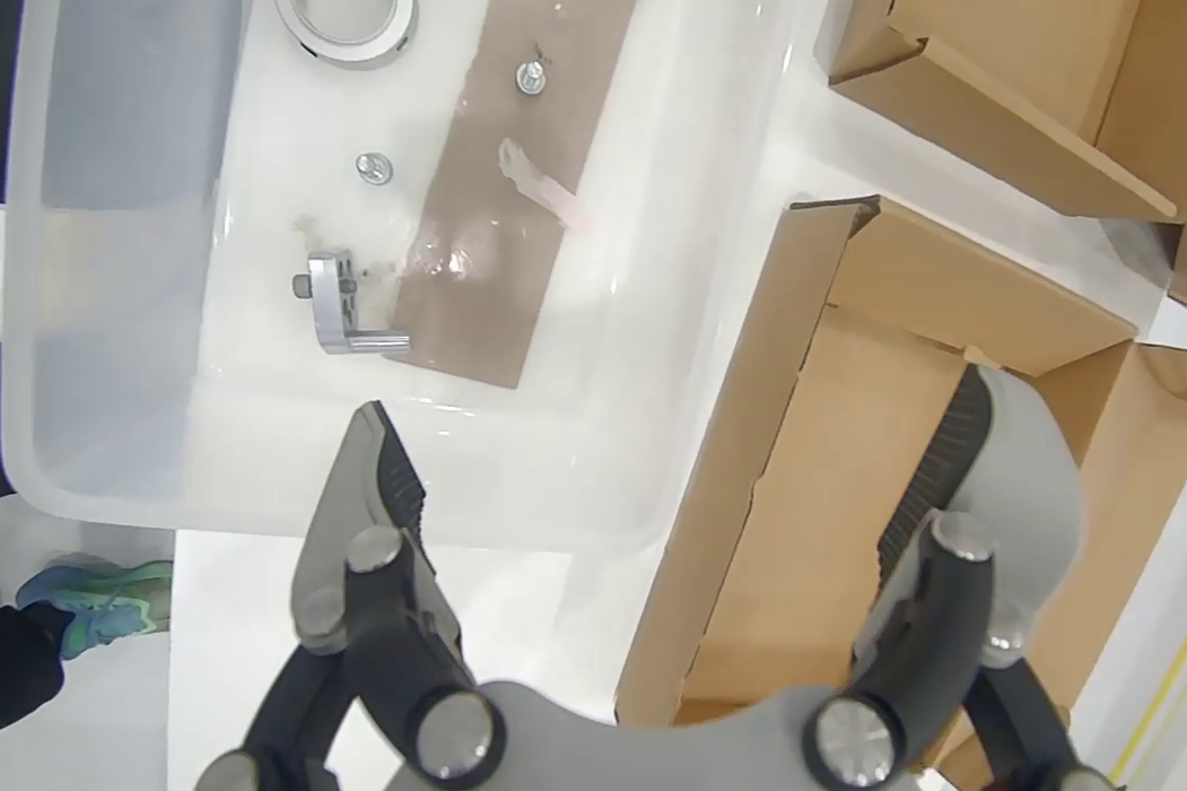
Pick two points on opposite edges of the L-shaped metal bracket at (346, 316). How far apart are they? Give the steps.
Real size ≈ 4.4 cm
Edges: (307, 259), (372, 353)
Size in the image = √((372 - 307)² + (353 - 259)²) = 114 px
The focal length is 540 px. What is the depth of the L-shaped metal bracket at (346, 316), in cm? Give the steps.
Distance from the camera = focal length × real size / size in the image = 540 × 4.4 / 114 = 20.8 cm
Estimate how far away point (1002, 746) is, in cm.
7.3
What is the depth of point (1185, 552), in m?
1.886
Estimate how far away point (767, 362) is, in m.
0.261
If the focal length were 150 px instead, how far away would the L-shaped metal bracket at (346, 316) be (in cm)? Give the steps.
Distance from the camera = focal length × real size / size in the image = 150 × 4.4 / 114 = 5.8 cm
